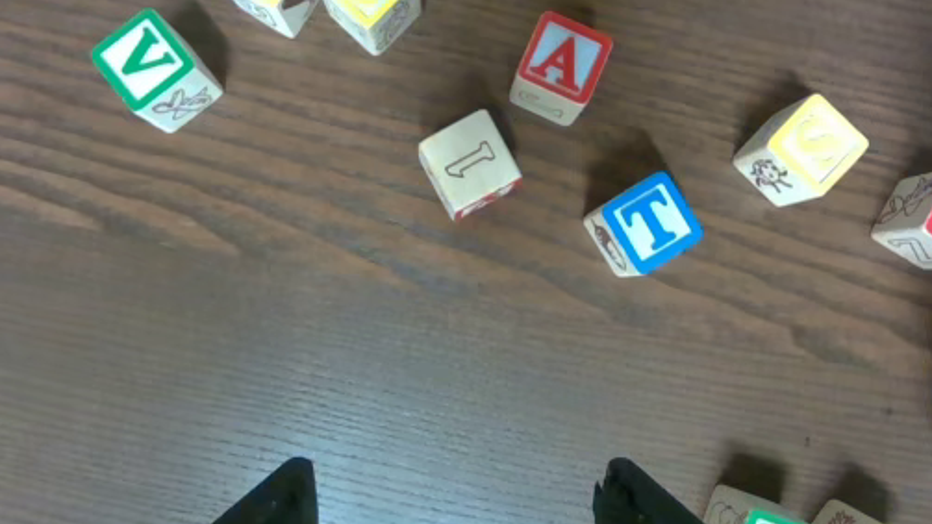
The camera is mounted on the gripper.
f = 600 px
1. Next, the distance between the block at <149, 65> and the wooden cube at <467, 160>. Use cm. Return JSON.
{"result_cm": 12.5}
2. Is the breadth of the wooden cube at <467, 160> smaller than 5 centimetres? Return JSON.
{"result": true}
